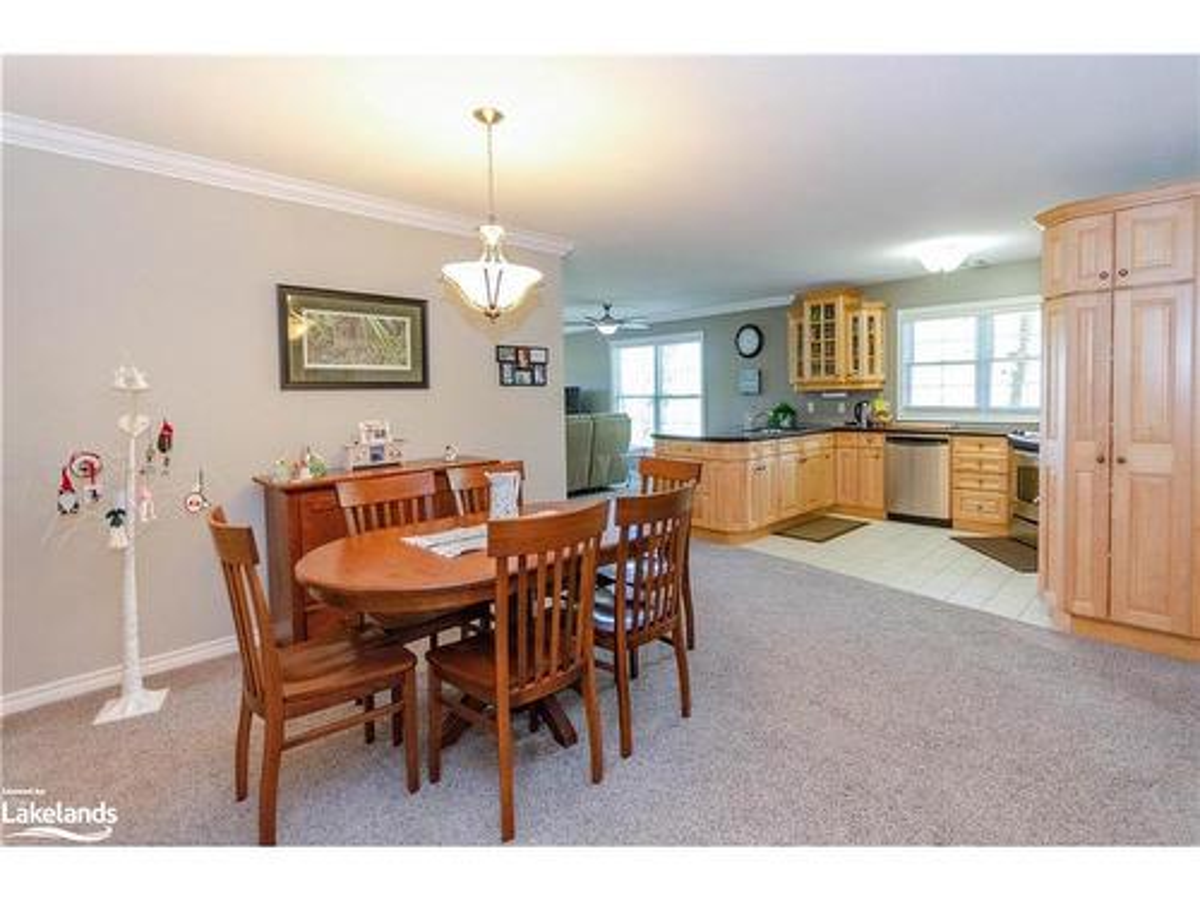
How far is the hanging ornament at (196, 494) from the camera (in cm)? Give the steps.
Edges: (198, 469), (206, 510)
Actual size ≈ 19.6 cm
Size in pixels = sqrt((206 - 198)^2 + (510 - 469)^2) = 42 px
Focal length ≈ 630 px
Distance = focal length * actual size / size in pixels = 630 * 19.6 / 42 = 294.0 cm
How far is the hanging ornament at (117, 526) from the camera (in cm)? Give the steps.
Edges: (115, 506), (119, 550)
Actual size ≈ 18.2 cm
Size in pixels = sqrt((119 - 115)^2 + (550 - 506)^2) = 44 px
Distance = focal length * actual size / size in pixels = 630 * 18.2 / 44 = 260.6 cm
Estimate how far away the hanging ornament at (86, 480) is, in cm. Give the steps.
Edges: (86, 450), (86, 502)
Actual size ≈ 21.6 cm
Size in pixels = 502 - 450 = 52 px
Distance = focal length * actual size / size in pixels = 630 * 21.6 / 52 = 261.7 cm
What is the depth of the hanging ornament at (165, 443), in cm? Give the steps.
Edges: (168, 420), (160, 473)
Actual size ≈ 23.3 cm
Size in pixels = sqrt((168 - 160)^2 + (473 - 420)^2) = 54 px
Distance = focal length * actual size / size in pixels = 630 * 23.3 / 54 = 271.8 cm
